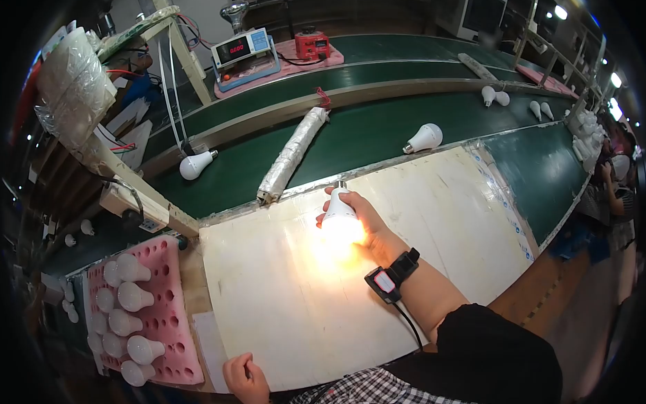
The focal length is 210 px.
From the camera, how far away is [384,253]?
357 mm

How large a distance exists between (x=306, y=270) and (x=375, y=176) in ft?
0.852

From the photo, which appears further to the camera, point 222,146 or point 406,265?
point 222,146

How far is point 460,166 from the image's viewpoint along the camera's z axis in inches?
18.90

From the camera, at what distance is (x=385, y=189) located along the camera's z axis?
46.4 cm

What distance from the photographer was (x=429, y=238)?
0.408 m

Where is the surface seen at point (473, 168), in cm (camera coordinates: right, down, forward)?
(41.8, -9.4, 47.5)

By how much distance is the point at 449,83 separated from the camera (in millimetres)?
582

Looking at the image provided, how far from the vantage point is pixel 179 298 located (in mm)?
360

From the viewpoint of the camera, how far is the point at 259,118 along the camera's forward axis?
53.5 centimetres

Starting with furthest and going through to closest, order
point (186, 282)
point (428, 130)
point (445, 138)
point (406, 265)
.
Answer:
point (445, 138)
point (428, 130)
point (186, 282)
point (406, 265)

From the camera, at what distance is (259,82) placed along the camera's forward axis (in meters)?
0.713

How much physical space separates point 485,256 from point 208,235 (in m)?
0.648

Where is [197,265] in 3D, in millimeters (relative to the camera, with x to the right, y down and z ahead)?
(-289, 144, 410)

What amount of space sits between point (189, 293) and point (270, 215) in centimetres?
26.9

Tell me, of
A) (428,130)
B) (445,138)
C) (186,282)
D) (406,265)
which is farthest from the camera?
(445,138)

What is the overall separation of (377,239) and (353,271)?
3.34 inches

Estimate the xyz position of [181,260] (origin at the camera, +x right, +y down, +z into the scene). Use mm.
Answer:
(-349, 142, 421)

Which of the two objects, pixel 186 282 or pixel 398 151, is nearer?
pixel 186 282

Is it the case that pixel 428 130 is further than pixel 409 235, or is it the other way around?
pixel 428 130

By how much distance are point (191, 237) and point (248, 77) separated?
62.8 centimetres

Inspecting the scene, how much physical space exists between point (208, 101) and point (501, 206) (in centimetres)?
107.1

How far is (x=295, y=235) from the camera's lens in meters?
0.434
